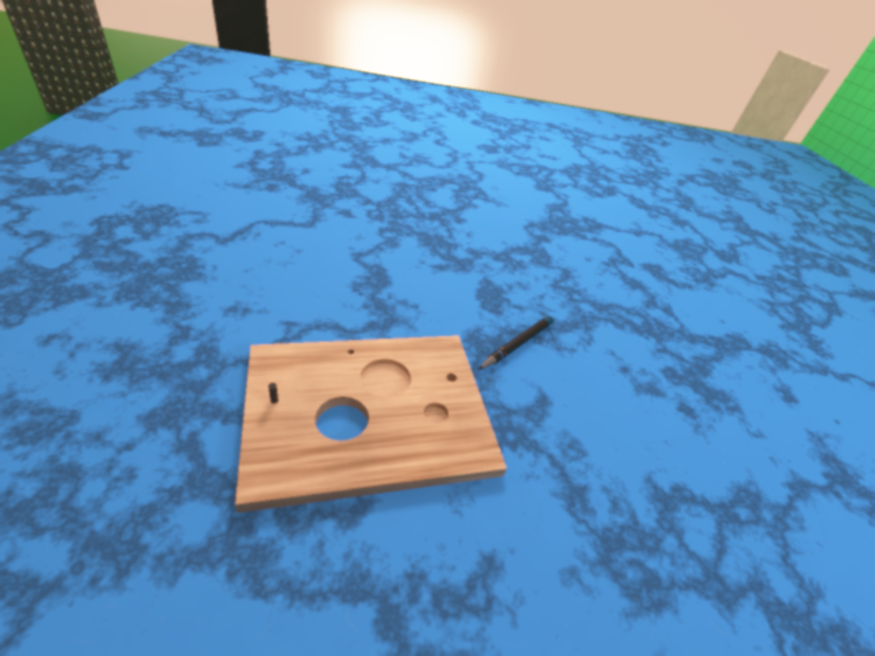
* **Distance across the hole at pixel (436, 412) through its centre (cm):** 1.7
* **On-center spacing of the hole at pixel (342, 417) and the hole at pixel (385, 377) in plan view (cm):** 4.6
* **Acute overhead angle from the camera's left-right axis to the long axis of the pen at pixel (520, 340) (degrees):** 45
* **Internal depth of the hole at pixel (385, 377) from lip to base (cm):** 0.5
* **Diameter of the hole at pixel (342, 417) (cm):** 3.5
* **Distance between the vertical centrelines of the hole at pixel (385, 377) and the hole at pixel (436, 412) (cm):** 4.6
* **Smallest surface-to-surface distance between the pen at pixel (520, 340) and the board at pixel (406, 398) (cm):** 0.8
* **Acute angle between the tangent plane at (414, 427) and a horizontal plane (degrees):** 0
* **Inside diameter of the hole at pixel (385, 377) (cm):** 3.7
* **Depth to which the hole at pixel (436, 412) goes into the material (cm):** 0.5
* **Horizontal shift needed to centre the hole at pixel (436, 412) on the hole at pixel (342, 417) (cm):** 6.4
